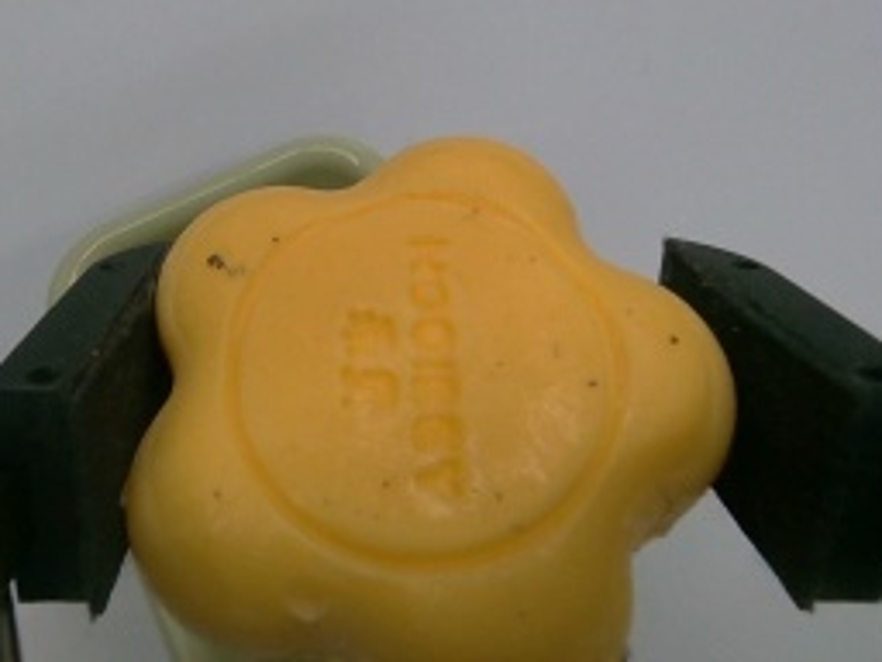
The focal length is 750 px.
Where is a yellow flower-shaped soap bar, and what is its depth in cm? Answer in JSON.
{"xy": [442, 429], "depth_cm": 6.6}
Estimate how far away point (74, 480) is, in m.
0.066
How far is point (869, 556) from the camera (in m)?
0.069
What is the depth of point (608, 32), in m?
0.233
